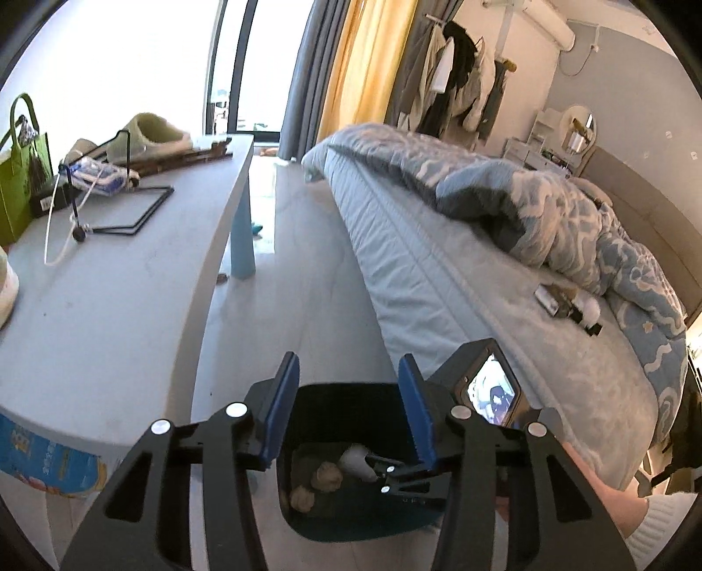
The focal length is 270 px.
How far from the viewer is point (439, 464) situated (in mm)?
62

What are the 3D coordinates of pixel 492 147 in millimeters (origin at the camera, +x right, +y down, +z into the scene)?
(1382, -1377, 2049)

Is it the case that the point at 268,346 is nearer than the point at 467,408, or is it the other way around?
the point at 467,408

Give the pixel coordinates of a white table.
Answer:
[110, 281]

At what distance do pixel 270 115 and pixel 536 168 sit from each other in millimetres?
2327

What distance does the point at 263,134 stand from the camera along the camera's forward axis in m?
1.869

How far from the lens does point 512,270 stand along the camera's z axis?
0.370 m

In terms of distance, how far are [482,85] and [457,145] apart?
0.641 metres

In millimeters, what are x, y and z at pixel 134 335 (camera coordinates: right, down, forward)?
(-166, 35, 158)

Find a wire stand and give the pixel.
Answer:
[151, 215]

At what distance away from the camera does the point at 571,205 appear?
43.1cm

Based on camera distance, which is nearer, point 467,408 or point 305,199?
point 467,408

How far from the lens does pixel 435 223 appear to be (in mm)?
465

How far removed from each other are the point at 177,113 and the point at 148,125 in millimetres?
1187

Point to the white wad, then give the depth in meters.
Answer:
(356, 459), 0.497 meters

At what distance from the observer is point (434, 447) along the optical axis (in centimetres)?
6.6

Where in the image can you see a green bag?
[18,185]

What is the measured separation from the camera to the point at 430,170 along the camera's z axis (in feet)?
1.607

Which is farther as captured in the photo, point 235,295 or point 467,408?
point 235,295

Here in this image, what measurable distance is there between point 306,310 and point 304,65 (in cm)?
158.2

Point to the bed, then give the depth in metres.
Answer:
(483, 286), 0.346 metres

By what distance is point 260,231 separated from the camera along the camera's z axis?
1.067 m
